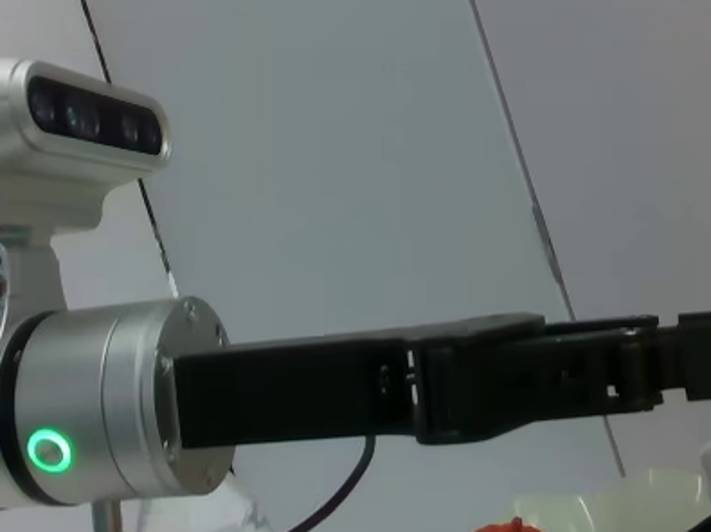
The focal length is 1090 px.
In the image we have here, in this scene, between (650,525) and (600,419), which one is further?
(600,419)

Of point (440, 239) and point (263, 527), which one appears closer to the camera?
point (263, 527)

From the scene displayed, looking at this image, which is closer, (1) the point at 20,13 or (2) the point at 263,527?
(2) the point at 263,527

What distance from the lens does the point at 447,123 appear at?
685 millimetres

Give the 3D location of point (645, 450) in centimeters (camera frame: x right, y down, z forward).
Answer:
(16.7, 10.6, 63.6)

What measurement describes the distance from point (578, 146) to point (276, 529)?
18.31 inches

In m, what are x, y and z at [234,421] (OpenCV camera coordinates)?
(-0.029, 0.038, 0.263)

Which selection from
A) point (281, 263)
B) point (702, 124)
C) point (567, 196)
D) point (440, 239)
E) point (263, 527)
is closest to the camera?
point (263, 527)

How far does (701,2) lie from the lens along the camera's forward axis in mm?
545

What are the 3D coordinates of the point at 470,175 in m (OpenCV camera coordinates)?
(0.072, -0.057, 0.682)

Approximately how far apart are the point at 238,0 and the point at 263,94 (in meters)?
0.072

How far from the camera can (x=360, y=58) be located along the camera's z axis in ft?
2.389

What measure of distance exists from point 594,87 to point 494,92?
0.235 feet

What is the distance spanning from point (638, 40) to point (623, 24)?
0.040 feet

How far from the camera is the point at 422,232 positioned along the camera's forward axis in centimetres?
72.4

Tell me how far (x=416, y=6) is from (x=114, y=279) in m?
0.389

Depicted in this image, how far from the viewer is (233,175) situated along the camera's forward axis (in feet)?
2.826

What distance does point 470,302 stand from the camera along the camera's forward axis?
0.707m

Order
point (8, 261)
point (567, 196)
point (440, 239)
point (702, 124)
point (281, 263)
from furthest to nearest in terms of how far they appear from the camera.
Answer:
point (281, 263), point (440, 239), point (567, 196), point (702, 124), point (8, 261)

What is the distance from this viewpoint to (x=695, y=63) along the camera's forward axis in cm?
55.5

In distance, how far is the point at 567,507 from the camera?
23.22 inches

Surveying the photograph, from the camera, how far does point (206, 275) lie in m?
0.922

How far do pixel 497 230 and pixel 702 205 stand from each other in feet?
0.459
